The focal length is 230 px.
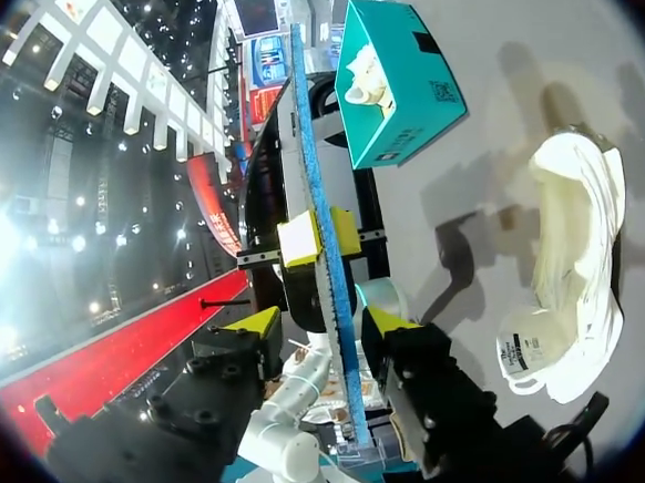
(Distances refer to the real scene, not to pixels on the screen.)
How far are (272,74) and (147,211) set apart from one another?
5092mm

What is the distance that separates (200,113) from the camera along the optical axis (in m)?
5.854

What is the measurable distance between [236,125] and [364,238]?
7603 millimetres

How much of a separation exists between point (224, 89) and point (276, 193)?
6.038 metres

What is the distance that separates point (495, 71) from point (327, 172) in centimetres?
249.0

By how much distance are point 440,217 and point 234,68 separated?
8.355 metres

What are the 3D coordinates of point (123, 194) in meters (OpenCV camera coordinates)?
(-4.535, -0.967, 3.851)

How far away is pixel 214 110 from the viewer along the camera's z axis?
238.74 inches

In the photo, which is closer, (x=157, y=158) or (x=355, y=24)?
(x=355, y=24)

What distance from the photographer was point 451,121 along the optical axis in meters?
0.337

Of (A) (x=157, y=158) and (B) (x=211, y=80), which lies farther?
(B) (x=211, y=80)

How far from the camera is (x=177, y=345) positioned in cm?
492.3

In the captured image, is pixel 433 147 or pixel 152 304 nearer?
pixel 433 147

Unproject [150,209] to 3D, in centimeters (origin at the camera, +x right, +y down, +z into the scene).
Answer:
(-428.8, -70.2, 467.3)

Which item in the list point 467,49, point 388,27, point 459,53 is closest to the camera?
point 467,49

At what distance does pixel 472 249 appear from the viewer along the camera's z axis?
0.380 metres

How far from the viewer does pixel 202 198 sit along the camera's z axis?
19.575ft

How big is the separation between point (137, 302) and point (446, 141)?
20.258 ft

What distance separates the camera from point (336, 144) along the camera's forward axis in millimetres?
2633

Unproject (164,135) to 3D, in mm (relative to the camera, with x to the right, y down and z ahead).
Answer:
(-4278, -2764, 4812)

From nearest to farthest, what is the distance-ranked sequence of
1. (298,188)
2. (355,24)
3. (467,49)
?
(467,49), (355,24), (298,188)

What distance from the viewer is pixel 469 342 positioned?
40.4 centimetres

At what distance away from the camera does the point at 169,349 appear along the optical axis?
15.020 feet
